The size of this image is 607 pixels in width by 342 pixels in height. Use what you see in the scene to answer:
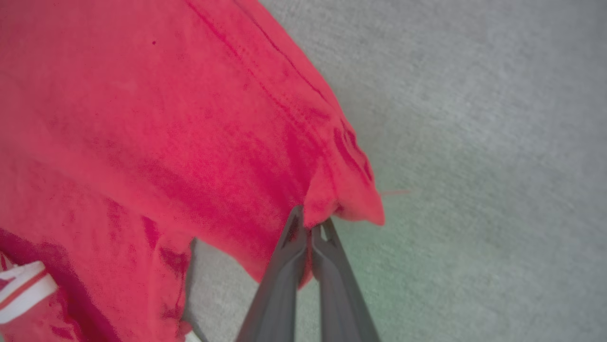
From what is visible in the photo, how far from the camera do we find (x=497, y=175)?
0.117m

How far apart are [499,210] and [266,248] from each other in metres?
0.119

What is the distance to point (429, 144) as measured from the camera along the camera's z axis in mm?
118

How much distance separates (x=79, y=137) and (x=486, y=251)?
21.9 centimetres

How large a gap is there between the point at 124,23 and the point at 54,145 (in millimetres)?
73

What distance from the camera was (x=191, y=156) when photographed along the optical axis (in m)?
0.116

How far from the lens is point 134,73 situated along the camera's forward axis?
0.116 m

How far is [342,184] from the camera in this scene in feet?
0.336

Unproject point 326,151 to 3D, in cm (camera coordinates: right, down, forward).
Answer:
(1.1, -0.8, 10.8)

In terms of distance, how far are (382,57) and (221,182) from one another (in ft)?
0.333

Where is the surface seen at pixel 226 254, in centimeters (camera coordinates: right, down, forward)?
(-4.1, 4.5, 12.4)

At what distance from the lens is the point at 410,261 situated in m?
0.120

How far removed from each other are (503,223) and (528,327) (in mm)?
62

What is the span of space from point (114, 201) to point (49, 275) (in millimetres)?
58

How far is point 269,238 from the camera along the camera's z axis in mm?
114

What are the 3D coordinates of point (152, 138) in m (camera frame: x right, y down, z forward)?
(-0.076, -0.016, 0.118)

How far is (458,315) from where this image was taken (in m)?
0.121

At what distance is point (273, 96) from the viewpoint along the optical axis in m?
0.111
